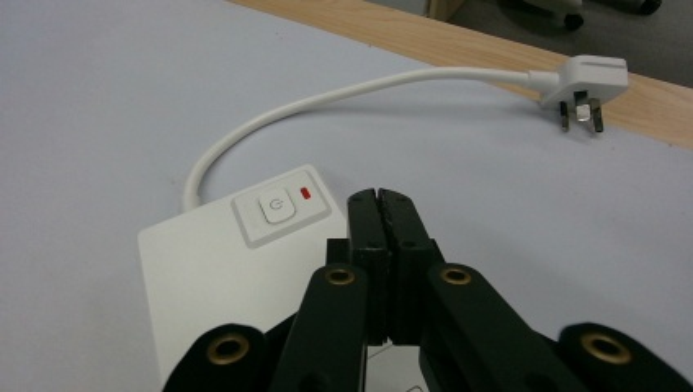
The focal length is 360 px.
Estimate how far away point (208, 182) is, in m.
0.20
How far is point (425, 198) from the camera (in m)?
0.19
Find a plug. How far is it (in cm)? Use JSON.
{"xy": [592, 75], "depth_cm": 19.2}
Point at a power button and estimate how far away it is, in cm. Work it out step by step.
Pixel: (278, 208)
Endpoints: (264, 210), (289, 200)
Size in the image = √((289 − 264)² + (210 − 200)²) = 27 px
Physical size ≈ 1.2 cm
Distance from the camera = focal length × physical size / size in the image = 360 × 1.2 / 27 = 16.0 cm
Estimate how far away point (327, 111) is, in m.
0.23
